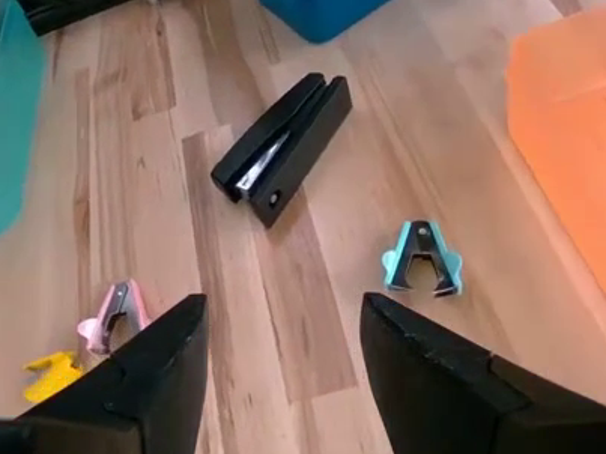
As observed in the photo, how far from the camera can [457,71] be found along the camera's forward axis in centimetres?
38.7

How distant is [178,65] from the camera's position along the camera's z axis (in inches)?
17.86

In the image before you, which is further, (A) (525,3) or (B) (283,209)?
(A) (525,3)

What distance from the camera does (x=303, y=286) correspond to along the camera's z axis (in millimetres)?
328

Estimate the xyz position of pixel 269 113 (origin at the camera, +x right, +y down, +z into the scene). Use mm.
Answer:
(-26, -85, 366)

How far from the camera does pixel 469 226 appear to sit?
32.7 cm

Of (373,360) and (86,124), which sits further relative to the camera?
(86,124)

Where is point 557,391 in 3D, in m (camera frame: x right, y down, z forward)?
(0.033, 0.022, 0.068)

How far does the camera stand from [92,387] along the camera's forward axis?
0.062 meters

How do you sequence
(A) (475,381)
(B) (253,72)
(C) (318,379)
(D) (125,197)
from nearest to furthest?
(A) (475,381), (C) (318,379), (D) (125,197), (B) (253,72)

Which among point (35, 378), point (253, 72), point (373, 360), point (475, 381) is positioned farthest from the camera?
point (253, 72)

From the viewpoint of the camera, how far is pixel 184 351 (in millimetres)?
77

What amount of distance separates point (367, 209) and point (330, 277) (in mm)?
56

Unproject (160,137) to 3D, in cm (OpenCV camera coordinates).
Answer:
(-12.5, -7.8, 41.4)

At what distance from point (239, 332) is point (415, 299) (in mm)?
114

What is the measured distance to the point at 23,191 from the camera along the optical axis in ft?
1.361

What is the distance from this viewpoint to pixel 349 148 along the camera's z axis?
37.3 cm

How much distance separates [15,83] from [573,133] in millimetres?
465

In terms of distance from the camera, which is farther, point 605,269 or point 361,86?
point 361,86

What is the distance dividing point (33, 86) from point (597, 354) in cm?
51.4

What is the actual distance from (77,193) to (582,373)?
381mm

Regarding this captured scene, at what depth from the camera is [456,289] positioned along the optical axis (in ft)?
0.951

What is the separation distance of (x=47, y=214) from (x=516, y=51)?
37.3cm
